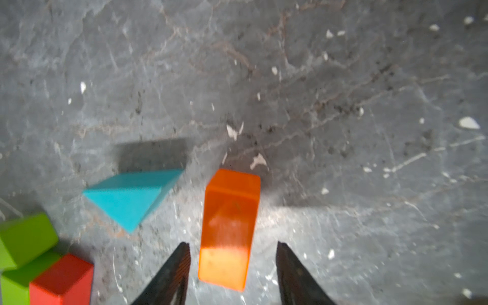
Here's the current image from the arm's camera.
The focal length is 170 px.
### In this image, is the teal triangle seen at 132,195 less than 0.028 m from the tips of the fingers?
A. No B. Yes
A

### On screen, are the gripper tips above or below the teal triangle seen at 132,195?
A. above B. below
B

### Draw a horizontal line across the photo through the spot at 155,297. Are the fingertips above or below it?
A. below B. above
B

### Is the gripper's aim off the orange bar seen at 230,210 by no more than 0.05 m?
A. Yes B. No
A

